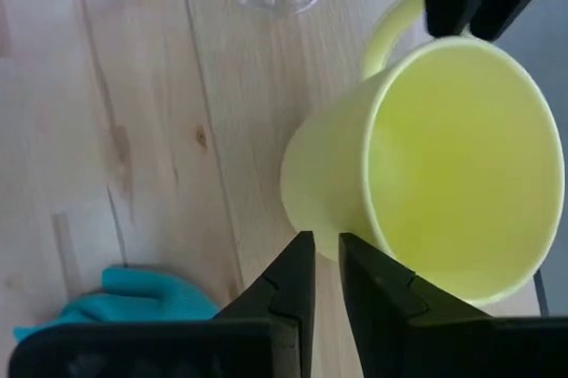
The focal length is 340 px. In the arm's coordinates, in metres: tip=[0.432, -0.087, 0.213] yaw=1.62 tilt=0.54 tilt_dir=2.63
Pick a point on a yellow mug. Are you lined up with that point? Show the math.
Yellow mug: at (422, 167)
Where the gripper would land: (279, 235)
Gap right in the image ≈ 0.059 m
Gap up in the image ≈ 0.032 m
Image right, in the arm's axes = (cos(yaw), sin(yaw)) = (cos(1.62), sin(1.62)) = (-0.049, 0.999)
Image up, in the arm's axes = (-sin(yaw), cos(yaw)) = (-0.999, -0.049)
Move = gap right × image right + gap up × image up = 0.059 × (-0.049, 0.999) + 0.032 × (-0.999, -0.049) = (-0.035, 0.057) m
Target = tip + move = (0.432, -0.087) + (-0.035, 0.057) = (0.397, -0.030) m
Length of the move = √((-0.035)² + 0.057²) = 0.067 m
Lined up (within 0.02 m)? 0.067 ≥ 0.02, so no
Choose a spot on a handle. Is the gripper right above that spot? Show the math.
Handle: at (396, 22)
Where the gripper would land: (279, 235)
Gap right in the image ≈ 0.025 m
Gap up in the image ≈ 0.081 m
Image right, in the arm's axes = (cos(yaw), sin(yaw)) = (cos(1.62), sin(1.62)) = (-0.049, 0.999)
Image up, in the arm's axes = (-sin(yaw), cos(yaw)) = (-0.999, -0.049)
Move = gap right × image right + gap up × image up = 0.025 × (-0.049, 0.999) + 0.081 × (-0.999, -0.049) = (-0.082, 0.021) m
Target = tip + move = (0.432, -0.087) + (-0.082, 0.021) = (0.350, -0.066) m
Length of the move = √((-0.082)² + 0.021²) = 0.085 m
Lined up (within 0.02 m)? 0.085 ≥ 0.02, so no
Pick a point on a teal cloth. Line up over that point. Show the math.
Teal cloth: at (146, 295)
Where the gripper would land: (279, 235)
Gap right in the image ≈ -0.076 m
Gap up in the image ≈ -0.050 m
Image right, in the arm's axes = (cos(yaw), sin(yaw)) = (cos(1.62), sin(1.62)) = (-0.049, 0.999)
Image up, in the arm's axes = (-sin(yaw), cos(yaw)) = (-0.999, -0.049)
Move = gap right × image right + gap up × image up = -0.076 × (-0.049, 0.999) + (-0.050) × (-0.999, -0.049) = (0.054, -0.073) m
Target = tip + move = (0.432, -0.087) + (0.054, -0.073) = (0.486, -0.160) m
Length of the move = √(0.054² + (-0.073)²) = 0.091 m
Lined up already (within 0.02 m)? 0.091 ≥ 0.02, so no
